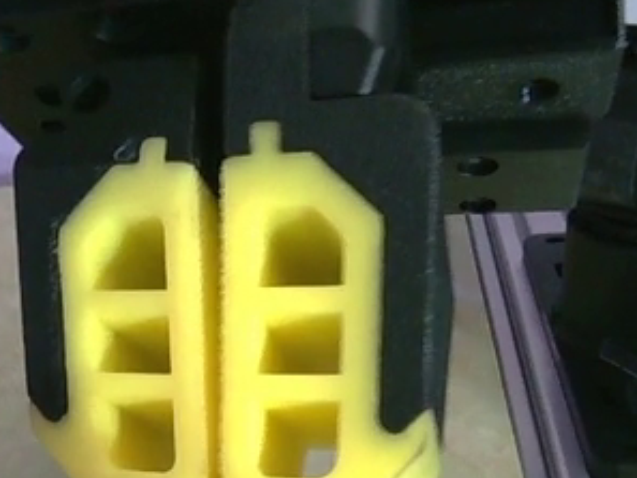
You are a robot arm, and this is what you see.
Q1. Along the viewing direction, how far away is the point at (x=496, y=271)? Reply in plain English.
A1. The distance between the lens and the point at (x=496, y=271) is 50.3 centimetres.

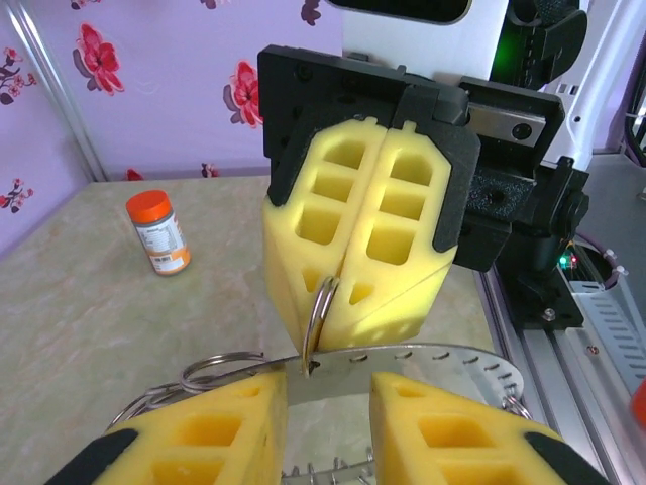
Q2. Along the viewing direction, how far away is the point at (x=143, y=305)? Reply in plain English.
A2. The distance between the lens and the point at (x=143, y=305) is 50.6 centimetres.

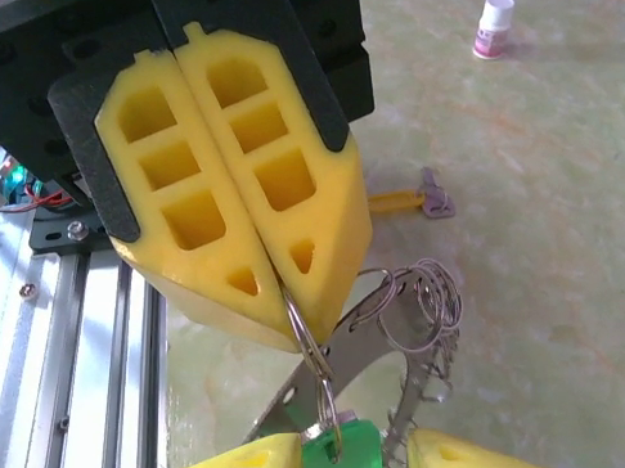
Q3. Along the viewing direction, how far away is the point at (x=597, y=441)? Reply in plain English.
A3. The distance between the lens and the point at (x=597, y=441) is 25.5 centimetres.

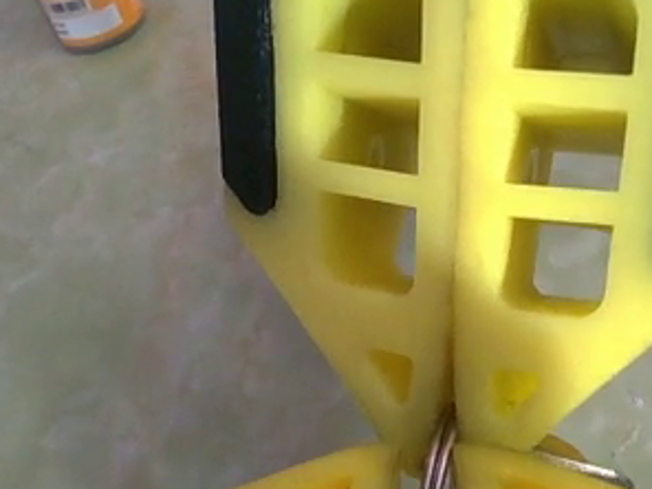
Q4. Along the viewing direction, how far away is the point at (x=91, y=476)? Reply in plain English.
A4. The distance between the lens and the point at (x=91, y=476) is 29.9 centimetres.

